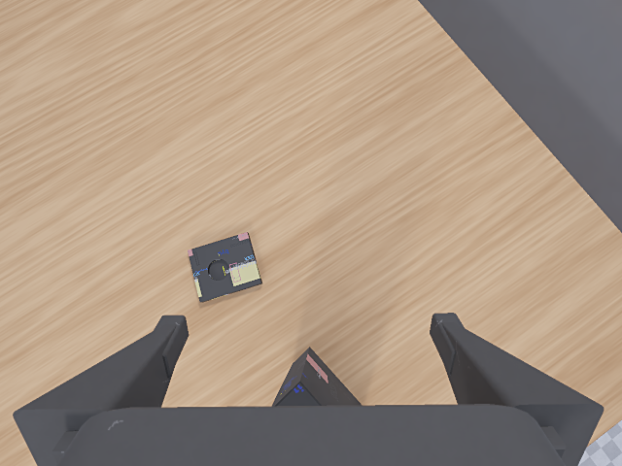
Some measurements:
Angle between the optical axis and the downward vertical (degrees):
12
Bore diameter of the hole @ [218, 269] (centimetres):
2
